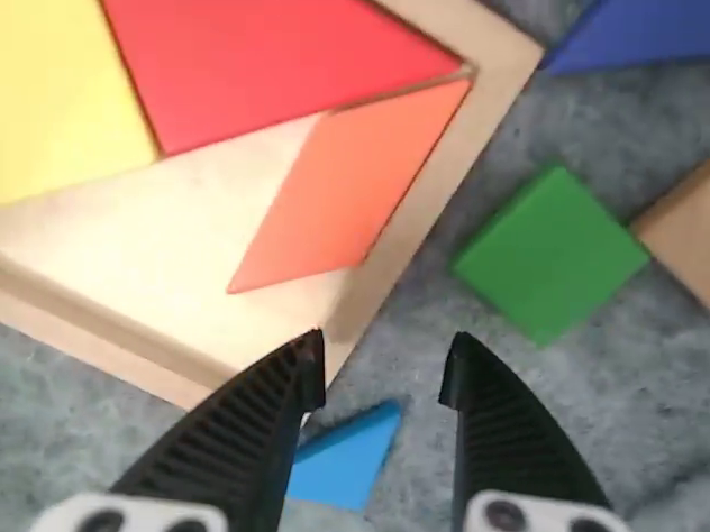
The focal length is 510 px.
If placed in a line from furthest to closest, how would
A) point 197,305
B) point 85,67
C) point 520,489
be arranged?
point 197,305 → point 85,67 → point 520,489

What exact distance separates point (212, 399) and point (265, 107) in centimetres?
6.5

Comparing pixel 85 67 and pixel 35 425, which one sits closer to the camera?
pixel 85 67

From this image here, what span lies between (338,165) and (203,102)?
34 millimetres

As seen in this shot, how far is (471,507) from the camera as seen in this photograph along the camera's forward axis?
2.92 inches

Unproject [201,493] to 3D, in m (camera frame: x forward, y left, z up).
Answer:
(0.079, 0.024, -0.035)

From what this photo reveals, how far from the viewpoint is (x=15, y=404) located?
15.5cm

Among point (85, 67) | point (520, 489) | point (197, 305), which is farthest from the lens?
point (197, 305)

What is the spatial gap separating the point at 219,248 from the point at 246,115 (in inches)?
1.45

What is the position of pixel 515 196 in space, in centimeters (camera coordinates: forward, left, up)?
(12.8, -4.0, 1.7)

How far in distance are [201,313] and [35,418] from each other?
0.07 metres

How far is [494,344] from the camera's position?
0.479ft

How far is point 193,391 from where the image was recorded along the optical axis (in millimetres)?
143

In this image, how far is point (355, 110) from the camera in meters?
0.12

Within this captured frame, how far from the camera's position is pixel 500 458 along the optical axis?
3.42 inches

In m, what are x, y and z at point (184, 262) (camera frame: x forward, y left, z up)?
(0.136, 0.046, 0.001)

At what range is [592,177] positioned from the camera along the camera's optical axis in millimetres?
129

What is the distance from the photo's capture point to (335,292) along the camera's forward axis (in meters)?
0.14

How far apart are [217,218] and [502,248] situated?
0.239 ft

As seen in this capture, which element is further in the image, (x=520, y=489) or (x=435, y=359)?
(x=435, y=359)

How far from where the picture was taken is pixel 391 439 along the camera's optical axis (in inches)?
6.22

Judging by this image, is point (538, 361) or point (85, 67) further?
point (538, 361)
